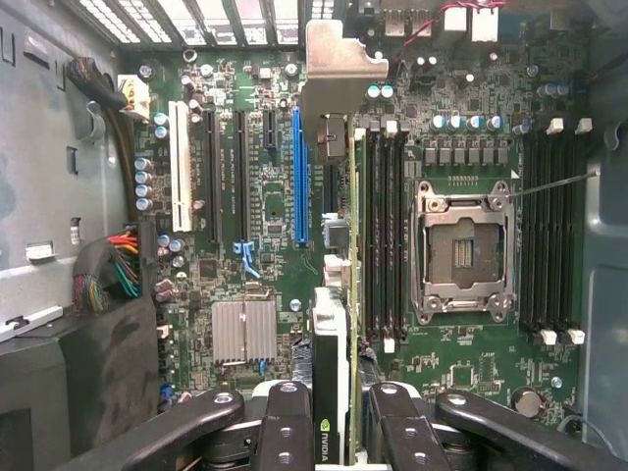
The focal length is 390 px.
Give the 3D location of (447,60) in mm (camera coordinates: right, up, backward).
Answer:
(94, 125, -268)

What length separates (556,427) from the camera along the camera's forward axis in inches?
11.43

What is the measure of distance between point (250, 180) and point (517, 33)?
211mm

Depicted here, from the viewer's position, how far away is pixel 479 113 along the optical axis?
0.893 feet

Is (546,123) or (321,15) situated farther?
(546,123)

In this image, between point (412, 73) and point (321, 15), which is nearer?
point (321, 15)

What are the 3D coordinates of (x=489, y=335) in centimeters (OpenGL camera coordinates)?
(13.0, -7.0, -28.4)

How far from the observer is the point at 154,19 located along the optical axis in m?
0.221

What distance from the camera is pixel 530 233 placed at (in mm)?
277

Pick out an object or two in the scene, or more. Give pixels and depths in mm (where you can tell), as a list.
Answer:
- motherboard (470, 365): 285 mm
- gpu (330, 333)

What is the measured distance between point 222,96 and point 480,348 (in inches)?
10.23

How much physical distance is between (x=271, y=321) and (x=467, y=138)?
0.190m

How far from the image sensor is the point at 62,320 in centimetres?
18.5

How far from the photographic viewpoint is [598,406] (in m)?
0.272

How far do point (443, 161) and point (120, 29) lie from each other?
0.223 meters

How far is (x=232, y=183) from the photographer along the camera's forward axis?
27.0 cm

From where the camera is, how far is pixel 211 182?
26.7 centimetres

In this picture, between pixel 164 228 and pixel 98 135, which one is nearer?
pixel 98 135
